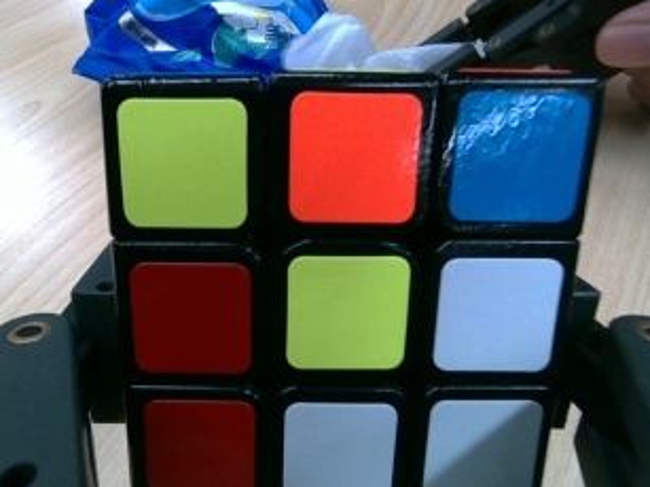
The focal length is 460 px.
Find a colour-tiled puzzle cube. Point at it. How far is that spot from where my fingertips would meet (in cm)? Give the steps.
Where the fingertips would meet: pixel (301, 267), depth ≈ 11.4 cm
Colour-tiled puzzle cube: pixel (348, 206), depth ≈ 6.5 cm
Forward = object depth - fingertip depth = 6.5 - 11.4 = -4.9 cm
Right of the fingertips ≈ 0.3 cm
Down from the fingertips ≈ -1.2 cm
Total distance = √(forward² + right² + down²) = √((-4.9)² + 0.3² + (-1.2)²) = 5.1 cm
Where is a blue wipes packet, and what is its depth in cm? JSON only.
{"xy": [168, 28], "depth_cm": 25.1}
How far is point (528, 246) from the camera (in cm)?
6.5
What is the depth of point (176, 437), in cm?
7.3
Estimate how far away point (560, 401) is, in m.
0.07
